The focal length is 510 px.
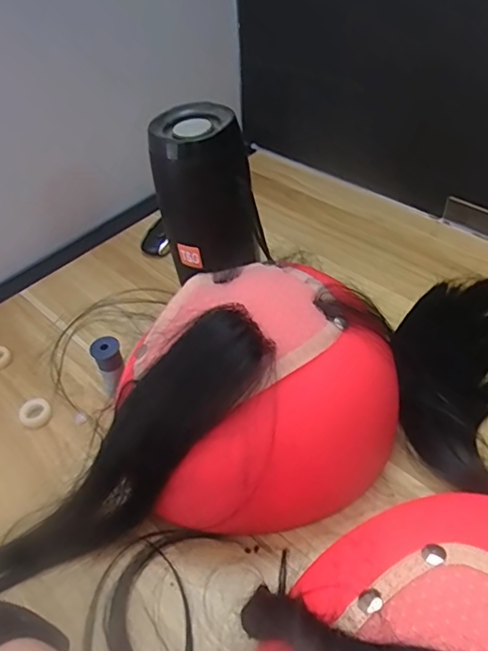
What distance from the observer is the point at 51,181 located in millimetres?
429

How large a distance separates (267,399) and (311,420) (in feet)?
0.094

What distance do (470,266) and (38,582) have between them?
0.442 m

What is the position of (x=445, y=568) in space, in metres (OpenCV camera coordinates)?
(0.078, 0.094, 0.199)

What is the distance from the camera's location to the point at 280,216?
521 millimetres

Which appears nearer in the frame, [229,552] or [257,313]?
[257,313]

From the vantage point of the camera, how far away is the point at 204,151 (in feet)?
1.100

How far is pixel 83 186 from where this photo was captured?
48.0 cm

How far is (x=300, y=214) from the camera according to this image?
543 millimetres

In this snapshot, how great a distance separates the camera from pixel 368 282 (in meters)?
0.478

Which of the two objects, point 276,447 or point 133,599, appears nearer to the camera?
point 276,447

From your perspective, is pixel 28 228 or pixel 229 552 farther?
pixel 28 228

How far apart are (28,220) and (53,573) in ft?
0.954

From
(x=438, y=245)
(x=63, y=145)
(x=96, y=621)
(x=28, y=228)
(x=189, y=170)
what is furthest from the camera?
(x=438, y=245)

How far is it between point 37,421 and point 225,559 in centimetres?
18.3

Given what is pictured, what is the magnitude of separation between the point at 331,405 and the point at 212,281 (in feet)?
0.340

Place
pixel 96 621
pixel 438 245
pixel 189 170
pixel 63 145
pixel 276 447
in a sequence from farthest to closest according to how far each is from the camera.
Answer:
1. pixel 438 245
2. pixel 63 145
3. pixel 189 170
4. pixel 96 621
5. pixel 276 447

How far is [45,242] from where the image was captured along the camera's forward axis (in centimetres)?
51.4

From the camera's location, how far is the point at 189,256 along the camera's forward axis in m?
0.388

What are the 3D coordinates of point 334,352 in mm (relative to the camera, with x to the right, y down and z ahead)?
(50, 15, 287)

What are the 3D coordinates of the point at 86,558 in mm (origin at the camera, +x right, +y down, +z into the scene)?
(-100, 148, 326)

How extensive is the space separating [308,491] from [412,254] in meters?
0.300

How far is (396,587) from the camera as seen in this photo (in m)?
0.200
